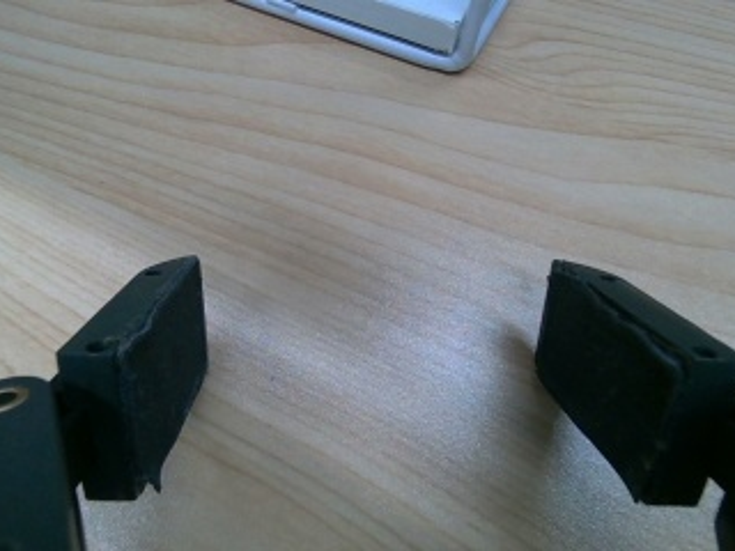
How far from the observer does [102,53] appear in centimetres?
14.4

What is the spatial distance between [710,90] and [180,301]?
0.159 m

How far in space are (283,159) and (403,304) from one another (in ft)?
0.165

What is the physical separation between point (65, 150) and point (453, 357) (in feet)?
0.369

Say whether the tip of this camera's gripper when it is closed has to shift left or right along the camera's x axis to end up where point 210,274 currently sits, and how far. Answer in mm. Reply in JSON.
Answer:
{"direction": "left", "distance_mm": 37}

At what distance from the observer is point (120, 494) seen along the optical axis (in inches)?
2.52

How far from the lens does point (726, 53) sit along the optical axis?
15.9 centimetres

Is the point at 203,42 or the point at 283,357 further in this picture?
the point at 203,42

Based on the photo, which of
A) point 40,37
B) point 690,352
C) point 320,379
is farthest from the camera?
point 40,37

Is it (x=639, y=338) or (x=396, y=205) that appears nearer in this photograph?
(x=639, y=338)

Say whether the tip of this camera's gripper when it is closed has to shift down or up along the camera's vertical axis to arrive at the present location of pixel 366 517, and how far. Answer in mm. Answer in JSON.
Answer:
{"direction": "down", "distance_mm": 38}

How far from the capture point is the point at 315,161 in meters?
0.130

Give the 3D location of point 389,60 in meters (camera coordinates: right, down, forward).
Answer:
(0.006, -0.064, 0.149)

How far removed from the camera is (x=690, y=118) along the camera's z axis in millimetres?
145

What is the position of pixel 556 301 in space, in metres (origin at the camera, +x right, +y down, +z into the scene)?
(0.032, 0.005, 0.088)

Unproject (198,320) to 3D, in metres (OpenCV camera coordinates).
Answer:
(-0.030, 0.008, 0.086)

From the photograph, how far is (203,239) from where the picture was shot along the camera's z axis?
0.117 meters

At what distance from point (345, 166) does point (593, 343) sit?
0.076 m

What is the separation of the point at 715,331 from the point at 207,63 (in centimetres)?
14.8

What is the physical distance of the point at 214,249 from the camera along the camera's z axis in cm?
11.6

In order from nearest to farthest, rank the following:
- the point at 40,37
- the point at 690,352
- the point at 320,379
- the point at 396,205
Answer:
1. the point at 690,352
2. the point at 320,379
3. the point at 396,205
4. the point at 40,37

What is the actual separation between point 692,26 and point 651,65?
2.5 centimetres

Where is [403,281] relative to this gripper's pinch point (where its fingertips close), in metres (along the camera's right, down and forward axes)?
(0.007, -0.005, 0.003)

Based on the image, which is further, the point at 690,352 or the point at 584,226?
the point at 584,226

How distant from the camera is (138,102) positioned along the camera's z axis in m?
0.136

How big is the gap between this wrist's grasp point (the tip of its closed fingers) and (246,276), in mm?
29

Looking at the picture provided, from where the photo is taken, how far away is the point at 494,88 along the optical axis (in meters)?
0.146
